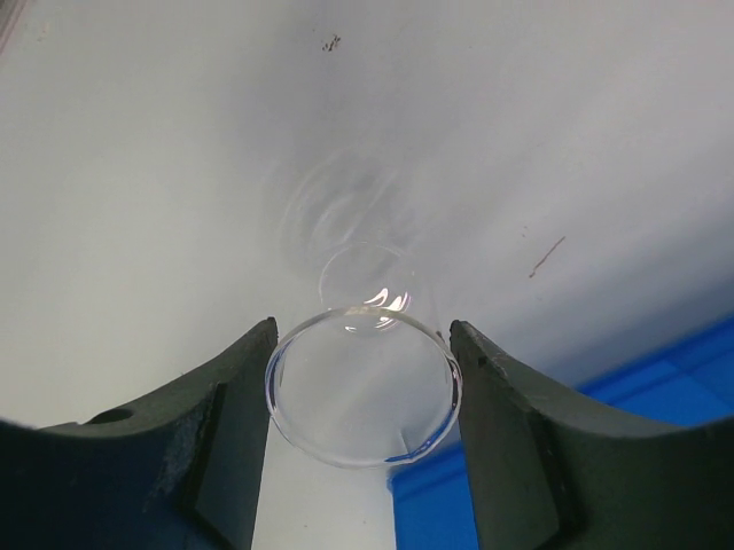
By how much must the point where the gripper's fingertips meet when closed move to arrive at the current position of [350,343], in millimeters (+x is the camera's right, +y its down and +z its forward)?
(-9, 15, 81)

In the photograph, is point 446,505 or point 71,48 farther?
point 446,505

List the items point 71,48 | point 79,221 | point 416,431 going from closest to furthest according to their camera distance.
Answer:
1. point 71,48
2. point 79,221
3. point 416,431

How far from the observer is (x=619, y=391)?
0.751 feet

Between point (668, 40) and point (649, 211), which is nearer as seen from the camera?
point (668, 40)

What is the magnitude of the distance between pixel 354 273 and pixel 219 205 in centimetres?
7.1

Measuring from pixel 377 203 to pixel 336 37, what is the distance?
7.2 centimetres

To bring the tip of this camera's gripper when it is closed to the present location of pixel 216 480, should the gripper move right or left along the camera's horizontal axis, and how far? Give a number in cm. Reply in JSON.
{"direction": "left", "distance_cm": 2.8}

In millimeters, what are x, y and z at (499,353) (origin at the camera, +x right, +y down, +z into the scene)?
(32, 18, 111)

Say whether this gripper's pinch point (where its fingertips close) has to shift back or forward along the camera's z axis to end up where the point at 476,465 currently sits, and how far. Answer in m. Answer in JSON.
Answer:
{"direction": "back", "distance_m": 0.037}

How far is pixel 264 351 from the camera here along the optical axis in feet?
0.404

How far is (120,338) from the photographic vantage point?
22.9cm

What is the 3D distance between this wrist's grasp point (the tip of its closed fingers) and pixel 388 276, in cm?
7.5

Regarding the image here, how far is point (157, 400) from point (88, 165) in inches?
6.42

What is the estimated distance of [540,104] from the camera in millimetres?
198

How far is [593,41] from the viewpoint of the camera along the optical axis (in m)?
0.190

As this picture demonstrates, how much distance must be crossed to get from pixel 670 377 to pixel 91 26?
307 mm

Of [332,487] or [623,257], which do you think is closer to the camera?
[623,257]

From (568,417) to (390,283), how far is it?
15.6cm

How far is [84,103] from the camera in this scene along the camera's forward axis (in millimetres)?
192

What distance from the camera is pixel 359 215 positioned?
21.2 cm

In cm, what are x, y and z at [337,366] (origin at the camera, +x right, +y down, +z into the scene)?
(-1.7, 4.6, 23.4)

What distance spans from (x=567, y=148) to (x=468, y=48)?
63 millimetres

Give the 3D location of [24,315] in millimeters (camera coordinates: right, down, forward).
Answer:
(-174, 19, 223)

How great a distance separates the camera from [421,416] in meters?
0.243

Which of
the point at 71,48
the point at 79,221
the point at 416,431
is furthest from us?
the point at 416,431

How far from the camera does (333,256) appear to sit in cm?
21.7
